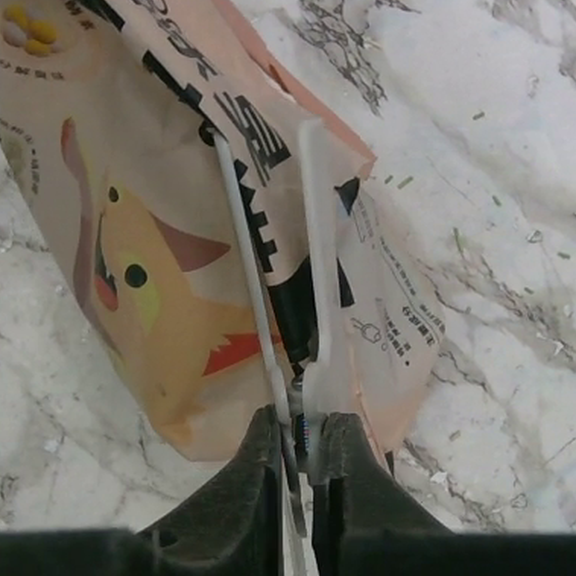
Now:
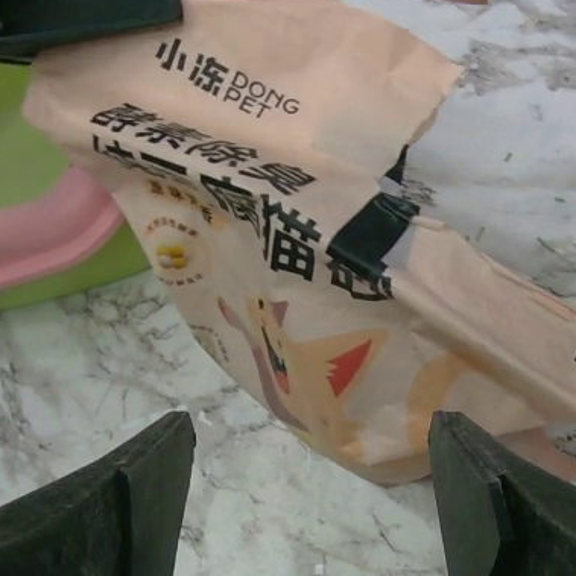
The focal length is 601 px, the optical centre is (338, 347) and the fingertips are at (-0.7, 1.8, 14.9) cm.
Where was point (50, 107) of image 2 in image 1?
out of view
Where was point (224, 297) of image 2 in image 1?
[77, 125]
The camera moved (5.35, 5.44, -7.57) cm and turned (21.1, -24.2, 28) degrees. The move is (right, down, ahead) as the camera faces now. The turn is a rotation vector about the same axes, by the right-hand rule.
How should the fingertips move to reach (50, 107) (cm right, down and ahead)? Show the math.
In image 1: out of view, so can't triangulate
Depth by eye ≈ 24.8 cm
Right of the camera ≈ -12.0 cm
Down from the camera ≈ -10.1 cm
From the fingertips = (right, down, depth) - fingertips = (-12.0, -10.1, 24.8) - (-0.7, 1.8, 14.9) = (-11.3, -11.9, 9.9) cm
Between the fingers? no
